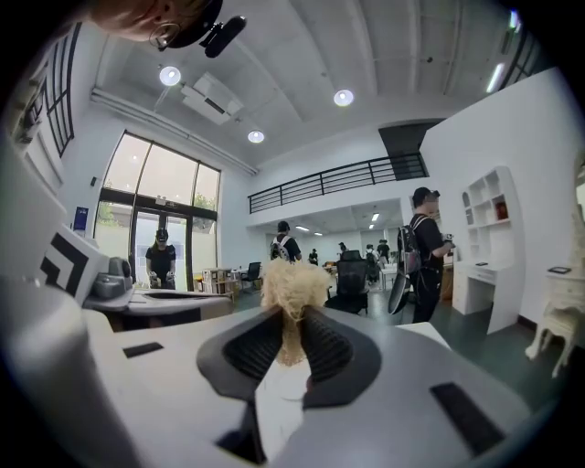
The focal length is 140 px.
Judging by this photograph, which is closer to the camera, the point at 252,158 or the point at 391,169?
the point at 391,169

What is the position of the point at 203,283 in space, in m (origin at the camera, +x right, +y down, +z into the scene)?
(-2.199, 1.135, 2.873)

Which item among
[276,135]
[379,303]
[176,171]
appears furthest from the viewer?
[276,135]

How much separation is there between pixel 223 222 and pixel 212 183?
148.9 cm

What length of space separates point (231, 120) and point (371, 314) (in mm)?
6448

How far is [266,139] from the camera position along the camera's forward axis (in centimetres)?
478.3

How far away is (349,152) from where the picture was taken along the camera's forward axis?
376.3 centimetres

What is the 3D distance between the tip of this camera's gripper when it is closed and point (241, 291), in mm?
4556

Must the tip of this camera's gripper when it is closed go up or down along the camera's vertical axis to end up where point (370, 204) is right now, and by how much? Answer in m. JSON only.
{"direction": "up", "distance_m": 0.969}

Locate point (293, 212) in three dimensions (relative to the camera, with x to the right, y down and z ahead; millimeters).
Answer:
(-25, -755, 4250)

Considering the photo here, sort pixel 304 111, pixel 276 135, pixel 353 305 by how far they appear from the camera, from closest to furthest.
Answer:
pixel 353 305 → pixel 304 111 → pixel 276 135

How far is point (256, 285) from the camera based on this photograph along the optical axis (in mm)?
4517

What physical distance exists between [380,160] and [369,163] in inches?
13.30

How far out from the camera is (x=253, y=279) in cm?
396.9

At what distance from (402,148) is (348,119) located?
1.972 meters

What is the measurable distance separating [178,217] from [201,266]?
157.8 cm

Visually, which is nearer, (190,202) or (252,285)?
(190,202)

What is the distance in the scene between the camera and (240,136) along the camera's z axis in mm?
4299

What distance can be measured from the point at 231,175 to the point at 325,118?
13.074 ft

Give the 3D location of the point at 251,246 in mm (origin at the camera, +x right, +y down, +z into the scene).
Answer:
(-1637, 369, 5121)

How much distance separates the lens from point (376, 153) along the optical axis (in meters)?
3.424

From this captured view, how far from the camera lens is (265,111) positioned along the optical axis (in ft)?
11.762

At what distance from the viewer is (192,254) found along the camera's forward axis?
3433 millimetres

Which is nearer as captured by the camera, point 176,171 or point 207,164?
point 176,171

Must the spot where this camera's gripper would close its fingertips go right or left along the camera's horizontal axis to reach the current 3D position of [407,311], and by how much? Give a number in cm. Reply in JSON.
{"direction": "right", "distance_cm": 196.2}

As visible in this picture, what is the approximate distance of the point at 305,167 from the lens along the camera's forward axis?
14.325ft

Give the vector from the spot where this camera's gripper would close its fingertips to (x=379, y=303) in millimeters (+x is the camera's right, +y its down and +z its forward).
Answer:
(1764, 1336, 2312)
